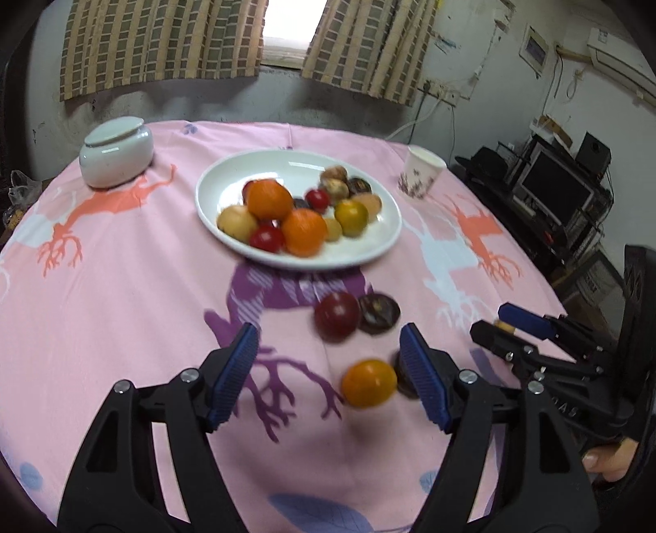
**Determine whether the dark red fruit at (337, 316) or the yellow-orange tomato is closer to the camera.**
The yellow-orange tomato.

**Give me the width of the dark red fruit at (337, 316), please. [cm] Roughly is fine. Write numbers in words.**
Four centimetres.

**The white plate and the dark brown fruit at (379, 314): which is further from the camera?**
The white plate.

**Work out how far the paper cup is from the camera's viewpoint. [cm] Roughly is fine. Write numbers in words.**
Thirty-seven centimetres.

